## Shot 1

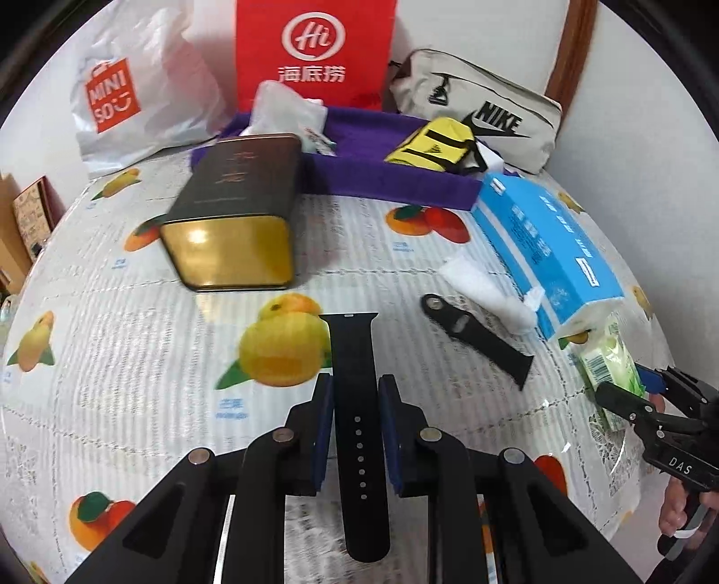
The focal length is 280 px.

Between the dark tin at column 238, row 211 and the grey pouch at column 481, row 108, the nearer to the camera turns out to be the dark tin.
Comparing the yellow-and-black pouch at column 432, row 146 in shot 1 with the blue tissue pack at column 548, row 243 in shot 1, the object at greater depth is the yellow-and-black pouch.
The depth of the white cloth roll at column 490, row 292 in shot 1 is 18.4 cm.
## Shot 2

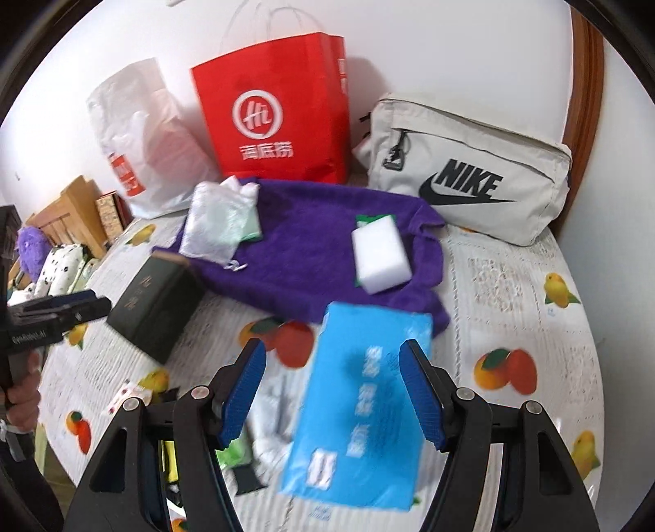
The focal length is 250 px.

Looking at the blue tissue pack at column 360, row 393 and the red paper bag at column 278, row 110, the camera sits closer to the blue tissue pack.
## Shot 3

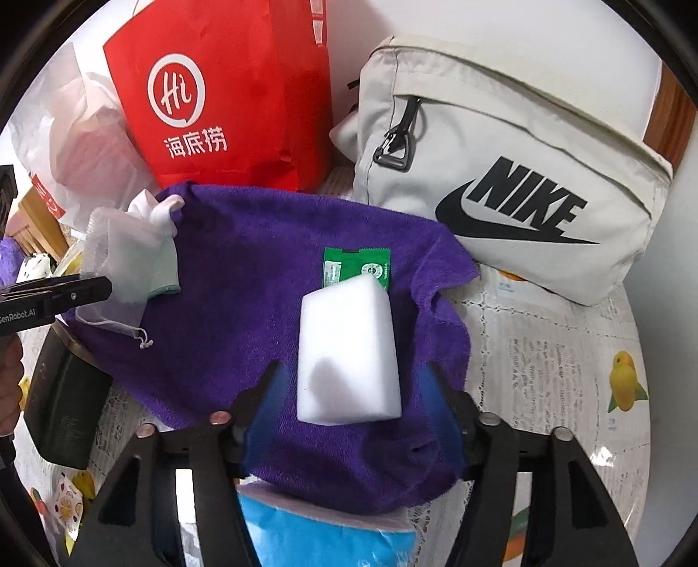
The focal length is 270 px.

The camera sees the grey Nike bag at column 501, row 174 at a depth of 15.8 cm.
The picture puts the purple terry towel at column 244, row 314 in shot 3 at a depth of 19.9 cm.
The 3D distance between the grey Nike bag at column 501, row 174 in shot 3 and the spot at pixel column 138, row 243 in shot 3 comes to 30.6 cm.
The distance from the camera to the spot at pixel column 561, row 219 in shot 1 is 18.5 cm.
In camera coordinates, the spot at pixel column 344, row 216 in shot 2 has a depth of 36.7 cm.
